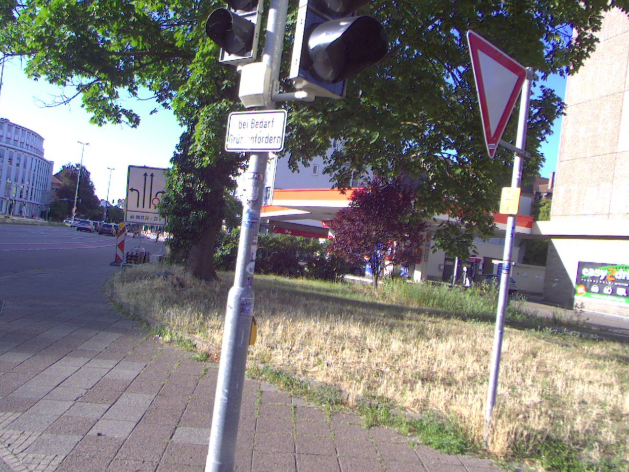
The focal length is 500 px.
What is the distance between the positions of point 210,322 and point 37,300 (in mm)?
3295

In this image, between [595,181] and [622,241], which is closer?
[622,241]

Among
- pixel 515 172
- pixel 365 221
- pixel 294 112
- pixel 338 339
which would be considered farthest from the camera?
pixel 365 221

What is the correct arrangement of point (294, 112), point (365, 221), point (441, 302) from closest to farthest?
point (294, 112)
point (441, 302)
point (365, 221)

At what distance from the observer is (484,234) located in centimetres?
930

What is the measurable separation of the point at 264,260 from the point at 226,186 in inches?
275

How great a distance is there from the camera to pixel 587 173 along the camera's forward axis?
83.7 ft

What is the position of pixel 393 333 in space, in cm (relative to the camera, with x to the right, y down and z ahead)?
(127, 153, 823)

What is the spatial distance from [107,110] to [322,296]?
21.9 ft

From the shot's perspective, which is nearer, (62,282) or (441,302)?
(62,282)

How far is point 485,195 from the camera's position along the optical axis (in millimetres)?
8988

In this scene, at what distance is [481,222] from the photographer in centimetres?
876

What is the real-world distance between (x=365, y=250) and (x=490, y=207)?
7287 mm

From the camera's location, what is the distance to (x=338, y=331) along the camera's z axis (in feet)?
25.0

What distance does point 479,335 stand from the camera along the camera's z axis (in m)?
9.16

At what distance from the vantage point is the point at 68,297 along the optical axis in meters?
8.87

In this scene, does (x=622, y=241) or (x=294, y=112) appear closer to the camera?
(x=294, y=112)

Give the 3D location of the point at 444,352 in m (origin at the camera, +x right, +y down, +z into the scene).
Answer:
(1.79, 1.57, 7.09)

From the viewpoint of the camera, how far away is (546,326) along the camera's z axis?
1238cm

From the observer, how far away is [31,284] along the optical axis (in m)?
10.0

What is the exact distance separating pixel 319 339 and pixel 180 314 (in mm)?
2187

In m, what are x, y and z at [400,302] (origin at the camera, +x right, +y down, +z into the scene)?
(2.32, 1.76, 13.86)

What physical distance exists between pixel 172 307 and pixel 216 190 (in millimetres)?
4118
